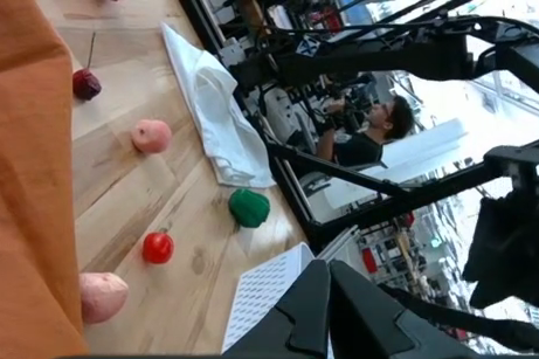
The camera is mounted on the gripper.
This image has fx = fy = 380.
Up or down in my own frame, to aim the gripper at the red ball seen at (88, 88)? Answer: up
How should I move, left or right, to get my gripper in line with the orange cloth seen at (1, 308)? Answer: left
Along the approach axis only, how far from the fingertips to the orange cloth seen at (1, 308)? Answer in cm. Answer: roughly 3.6 cm
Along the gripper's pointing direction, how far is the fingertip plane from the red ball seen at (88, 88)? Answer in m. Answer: roughly 0.210 m
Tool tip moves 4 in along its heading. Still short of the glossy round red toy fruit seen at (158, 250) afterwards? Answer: yes
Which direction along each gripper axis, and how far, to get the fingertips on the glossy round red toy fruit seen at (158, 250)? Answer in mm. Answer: left 124 mm, down 75 mm, forward 177 mm
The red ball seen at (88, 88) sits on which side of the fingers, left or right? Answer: left
